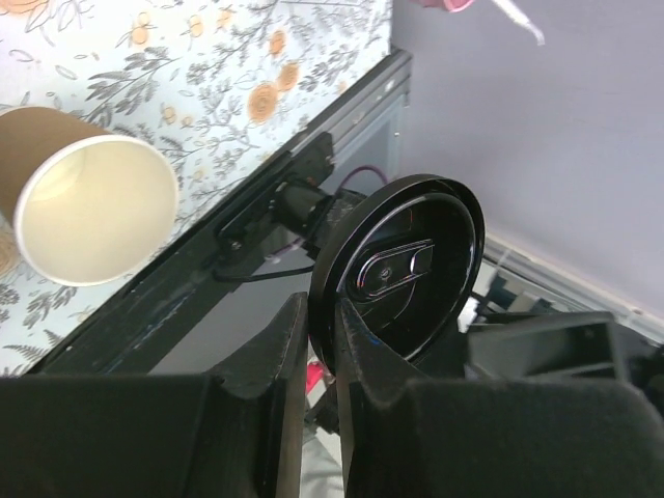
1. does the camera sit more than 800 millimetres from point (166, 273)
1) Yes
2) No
2
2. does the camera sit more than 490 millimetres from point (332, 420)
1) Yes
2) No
1
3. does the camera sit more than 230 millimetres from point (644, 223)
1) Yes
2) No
1
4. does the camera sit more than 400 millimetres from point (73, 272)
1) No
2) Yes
1
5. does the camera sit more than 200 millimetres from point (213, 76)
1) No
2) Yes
2
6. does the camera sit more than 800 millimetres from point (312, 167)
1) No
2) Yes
1
